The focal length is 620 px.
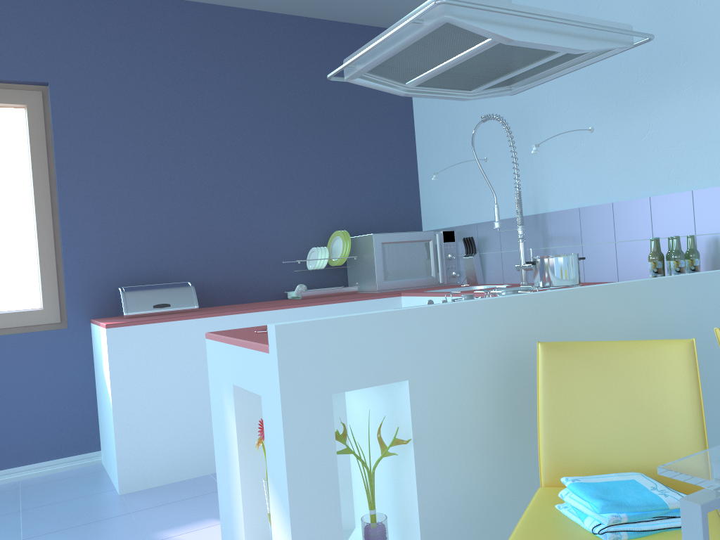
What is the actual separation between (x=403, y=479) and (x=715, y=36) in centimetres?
212

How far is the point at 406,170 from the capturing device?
13.9 feet

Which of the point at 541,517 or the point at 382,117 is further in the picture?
the point at 382,117

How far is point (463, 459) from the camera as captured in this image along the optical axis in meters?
1.65

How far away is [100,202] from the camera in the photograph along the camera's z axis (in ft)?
10.8

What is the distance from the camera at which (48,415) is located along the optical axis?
10.3 feet

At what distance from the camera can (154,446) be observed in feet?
9.20

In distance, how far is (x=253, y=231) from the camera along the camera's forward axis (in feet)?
12.1

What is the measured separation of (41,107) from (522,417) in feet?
9.30

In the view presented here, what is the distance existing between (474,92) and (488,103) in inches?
49.0

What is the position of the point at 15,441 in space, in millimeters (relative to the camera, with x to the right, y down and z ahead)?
(-1695, 845, 3064)

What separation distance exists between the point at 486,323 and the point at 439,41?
0.88 m

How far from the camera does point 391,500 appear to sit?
1.69 m

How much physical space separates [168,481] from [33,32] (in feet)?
7.63

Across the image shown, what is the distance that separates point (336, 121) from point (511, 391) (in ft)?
8.71

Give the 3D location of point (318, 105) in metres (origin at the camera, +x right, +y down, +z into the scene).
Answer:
(-0.26, -1.04, 3.93)

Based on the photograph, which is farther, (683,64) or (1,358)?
(1,358)

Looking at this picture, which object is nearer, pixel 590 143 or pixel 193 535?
pixel 193 535

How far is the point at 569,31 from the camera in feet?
6.33

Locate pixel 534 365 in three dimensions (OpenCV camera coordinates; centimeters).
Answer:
(50, 27, 178)

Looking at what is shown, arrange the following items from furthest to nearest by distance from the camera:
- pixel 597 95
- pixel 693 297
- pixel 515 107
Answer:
pixel 515 107 > pixel 597 95 > pixel 693 297

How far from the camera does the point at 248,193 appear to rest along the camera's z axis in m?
3.69

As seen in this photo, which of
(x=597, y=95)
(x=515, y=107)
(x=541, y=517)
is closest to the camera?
(x=541, y=517)
